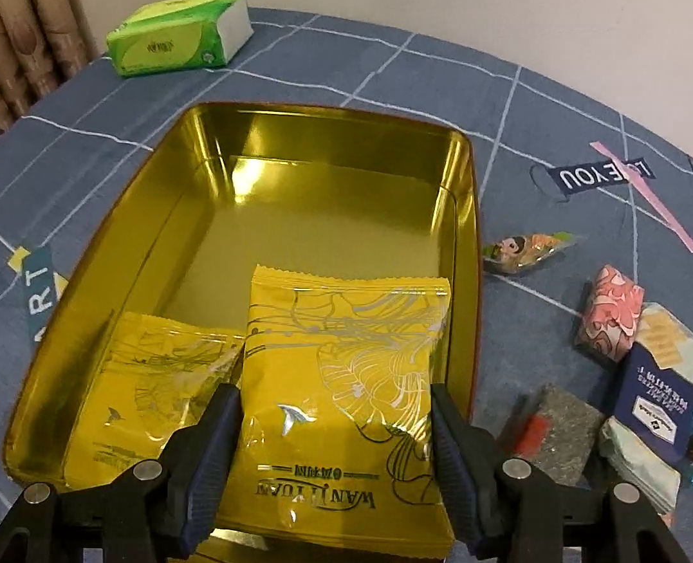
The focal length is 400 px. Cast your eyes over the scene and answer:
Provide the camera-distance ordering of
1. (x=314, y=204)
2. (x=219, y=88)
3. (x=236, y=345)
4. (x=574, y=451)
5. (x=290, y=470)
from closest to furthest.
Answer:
(x=290, y=470) → (x=574, y=451) → (x=236, y=345) → (x=314, y=204) → (x=219, y=88)

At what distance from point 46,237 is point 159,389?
16.6 cm

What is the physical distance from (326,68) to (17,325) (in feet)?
1.085

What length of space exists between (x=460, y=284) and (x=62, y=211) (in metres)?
0.275

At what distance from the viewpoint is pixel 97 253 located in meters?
0.165

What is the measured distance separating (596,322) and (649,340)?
40 millimetres

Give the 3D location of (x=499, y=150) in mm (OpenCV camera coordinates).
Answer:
(117, -100, 276)

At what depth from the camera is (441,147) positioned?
0.220 metres

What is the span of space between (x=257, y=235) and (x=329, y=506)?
0.539 feet

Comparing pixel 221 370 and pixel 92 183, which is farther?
pixel 92 183

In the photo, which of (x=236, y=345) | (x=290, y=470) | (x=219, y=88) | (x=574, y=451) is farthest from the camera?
(x=219, y=88)

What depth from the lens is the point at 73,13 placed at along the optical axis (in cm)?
55.1

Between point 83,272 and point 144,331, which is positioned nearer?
point 83,272

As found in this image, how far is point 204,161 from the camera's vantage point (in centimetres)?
24.7

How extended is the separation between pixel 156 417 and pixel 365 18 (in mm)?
470

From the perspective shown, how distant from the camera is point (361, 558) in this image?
134 mm

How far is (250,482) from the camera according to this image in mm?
96

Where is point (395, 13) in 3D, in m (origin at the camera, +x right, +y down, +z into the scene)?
(0.060, -0.314, 0.386)

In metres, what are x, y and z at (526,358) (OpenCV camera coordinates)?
(0.094, 0.039, 0.190)

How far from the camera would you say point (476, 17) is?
0.348 metres

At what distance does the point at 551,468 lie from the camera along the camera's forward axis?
5.31 inches

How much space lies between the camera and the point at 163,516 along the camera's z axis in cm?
6.4
